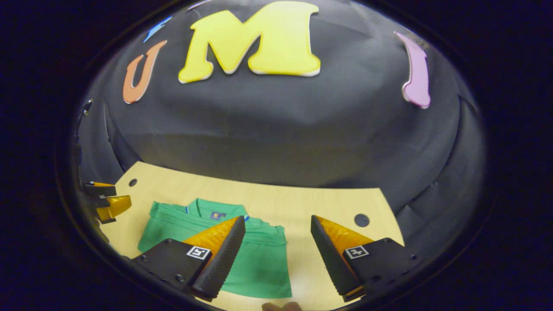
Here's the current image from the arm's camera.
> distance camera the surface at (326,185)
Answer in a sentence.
The camera sees the surface at (326,185) at a depth of 43.4 cm.
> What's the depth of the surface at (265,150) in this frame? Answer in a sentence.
The camera sees the surface at (265,150) at a depth of 35.3 cm.
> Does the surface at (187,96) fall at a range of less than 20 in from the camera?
Yes
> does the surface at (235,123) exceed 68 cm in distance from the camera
No
